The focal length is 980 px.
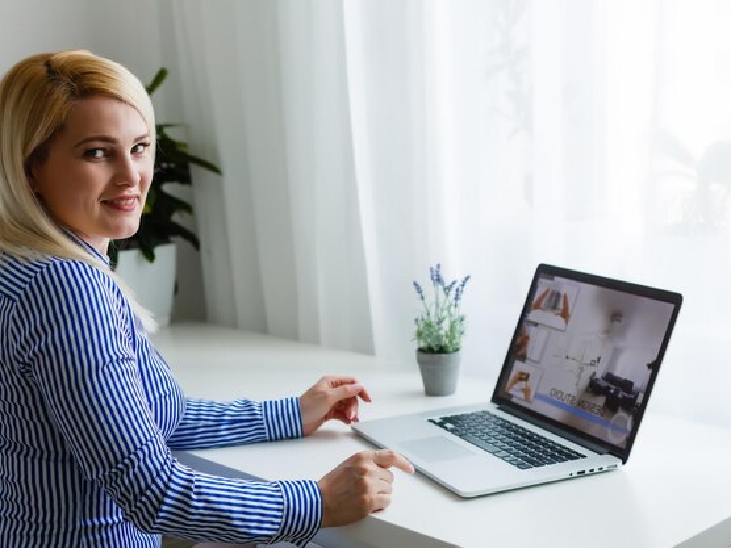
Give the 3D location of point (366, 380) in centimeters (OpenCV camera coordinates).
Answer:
(0, 20, 183)

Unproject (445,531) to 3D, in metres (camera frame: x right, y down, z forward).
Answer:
(0.09, 0.29, 1.10)

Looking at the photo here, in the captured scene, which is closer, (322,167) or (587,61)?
(587,61)

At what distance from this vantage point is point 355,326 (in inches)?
84.6

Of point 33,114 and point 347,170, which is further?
point 347,170

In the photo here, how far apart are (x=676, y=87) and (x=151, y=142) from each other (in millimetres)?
805

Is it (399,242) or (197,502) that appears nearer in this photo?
(197,502)

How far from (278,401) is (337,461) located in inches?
7.0

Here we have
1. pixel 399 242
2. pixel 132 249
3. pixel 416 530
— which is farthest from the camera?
pixel 132 249

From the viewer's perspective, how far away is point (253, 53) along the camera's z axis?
225cm

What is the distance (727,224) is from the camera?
148 cm

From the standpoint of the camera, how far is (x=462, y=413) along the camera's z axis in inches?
60.8

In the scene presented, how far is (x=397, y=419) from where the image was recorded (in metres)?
1.52

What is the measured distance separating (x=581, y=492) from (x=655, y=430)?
31 cm

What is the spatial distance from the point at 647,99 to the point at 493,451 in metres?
0.62

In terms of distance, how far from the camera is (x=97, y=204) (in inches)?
49.3

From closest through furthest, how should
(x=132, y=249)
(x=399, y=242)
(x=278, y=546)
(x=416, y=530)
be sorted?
(x=416, y=530), (x=278, y=546), (x=399, y=242), (x=132, y=249)

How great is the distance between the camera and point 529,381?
1519 millimetres

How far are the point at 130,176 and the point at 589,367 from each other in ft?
2.28

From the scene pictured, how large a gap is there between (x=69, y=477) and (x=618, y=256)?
0.95 metres

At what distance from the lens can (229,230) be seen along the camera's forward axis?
2.41m

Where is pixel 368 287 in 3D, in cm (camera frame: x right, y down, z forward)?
(1, 3, 206)

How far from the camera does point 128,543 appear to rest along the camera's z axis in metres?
1.23
